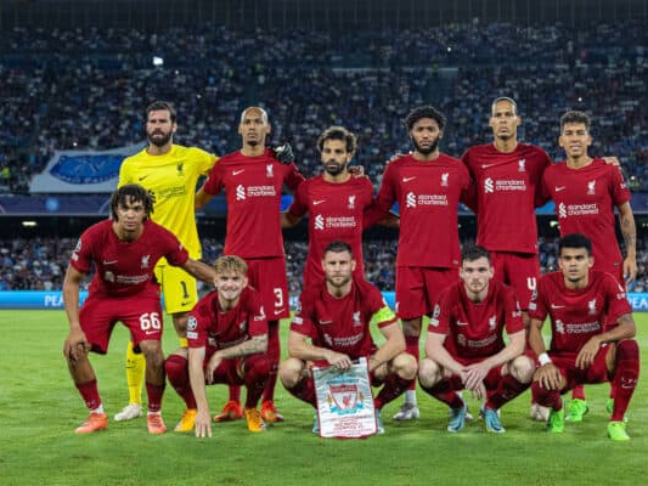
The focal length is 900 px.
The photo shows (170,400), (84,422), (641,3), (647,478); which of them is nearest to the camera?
(647,478)

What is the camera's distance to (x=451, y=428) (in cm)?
618

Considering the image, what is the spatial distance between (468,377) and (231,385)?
1879 millimetres

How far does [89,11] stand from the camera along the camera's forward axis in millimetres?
38899

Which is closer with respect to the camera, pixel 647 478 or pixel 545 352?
pixel 647 478

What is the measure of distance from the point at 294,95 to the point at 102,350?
96.7 feet

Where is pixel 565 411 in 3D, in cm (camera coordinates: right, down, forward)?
(190, 132, 700)

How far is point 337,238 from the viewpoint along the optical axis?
706 cm

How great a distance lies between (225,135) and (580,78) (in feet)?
46.0

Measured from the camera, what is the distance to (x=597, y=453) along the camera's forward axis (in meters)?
5.31

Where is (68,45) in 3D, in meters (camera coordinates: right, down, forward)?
(-10.86, -8.41, 38.28)

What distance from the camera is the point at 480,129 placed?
3267 cm

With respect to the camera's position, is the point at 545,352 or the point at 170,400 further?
the point at 170,400

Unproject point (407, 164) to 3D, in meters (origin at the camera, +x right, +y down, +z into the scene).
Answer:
(0.68, -0.63, 7.21)

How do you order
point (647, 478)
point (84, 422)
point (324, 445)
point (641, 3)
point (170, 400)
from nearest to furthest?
point (647, 478), point (324, 445), point (84, 422), point (170, 400), point (641, 3)

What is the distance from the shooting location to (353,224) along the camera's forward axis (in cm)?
712

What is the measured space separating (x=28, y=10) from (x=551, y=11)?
73.2 feet

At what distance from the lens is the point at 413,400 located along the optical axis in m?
6.86

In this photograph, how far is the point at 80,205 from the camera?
29.9 m

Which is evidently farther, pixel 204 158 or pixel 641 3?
pixel 641 3

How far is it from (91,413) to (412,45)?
108 ft

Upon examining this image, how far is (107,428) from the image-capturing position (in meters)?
6.39

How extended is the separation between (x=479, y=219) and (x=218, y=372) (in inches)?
97.8
